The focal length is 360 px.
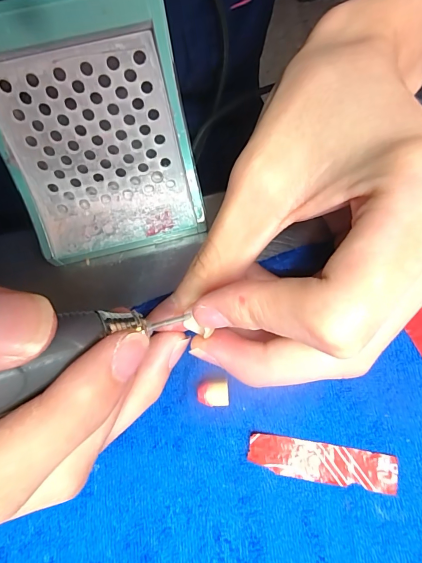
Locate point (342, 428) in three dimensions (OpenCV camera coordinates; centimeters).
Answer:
(5.3, 6.0, 14.6)

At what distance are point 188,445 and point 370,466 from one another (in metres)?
0.073

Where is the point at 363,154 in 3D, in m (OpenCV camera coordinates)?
(0.043, -0.036, 0.101)

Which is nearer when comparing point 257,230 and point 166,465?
point 257,230

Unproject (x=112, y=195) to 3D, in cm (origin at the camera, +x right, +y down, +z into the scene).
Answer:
(-4.4, -3.8, 16.0)

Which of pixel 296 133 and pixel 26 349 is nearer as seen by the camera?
pixel 26 349

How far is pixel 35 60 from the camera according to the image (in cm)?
12.5

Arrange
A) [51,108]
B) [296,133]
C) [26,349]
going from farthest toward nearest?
[51,108] → [296,133] → [26,349]

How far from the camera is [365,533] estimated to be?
137mm

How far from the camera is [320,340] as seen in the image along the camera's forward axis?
8.2 centimetres

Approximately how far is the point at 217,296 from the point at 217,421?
69 millimetres

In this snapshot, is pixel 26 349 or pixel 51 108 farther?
pixel 51 108

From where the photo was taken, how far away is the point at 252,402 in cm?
14.9

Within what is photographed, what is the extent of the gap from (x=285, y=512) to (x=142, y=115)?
16.6 centimetres

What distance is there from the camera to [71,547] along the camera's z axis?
0.138 metres

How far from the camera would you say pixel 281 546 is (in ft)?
0.448

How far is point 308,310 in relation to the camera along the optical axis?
8.2 cm

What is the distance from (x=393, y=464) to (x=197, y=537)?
0.267 feet

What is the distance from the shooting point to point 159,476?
5.63 inches

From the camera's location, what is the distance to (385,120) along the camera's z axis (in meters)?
0.102

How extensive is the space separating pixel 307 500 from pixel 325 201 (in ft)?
0.377

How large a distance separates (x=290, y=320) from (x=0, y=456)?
0.229 feet

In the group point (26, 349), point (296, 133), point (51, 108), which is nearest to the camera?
point (26, 349)
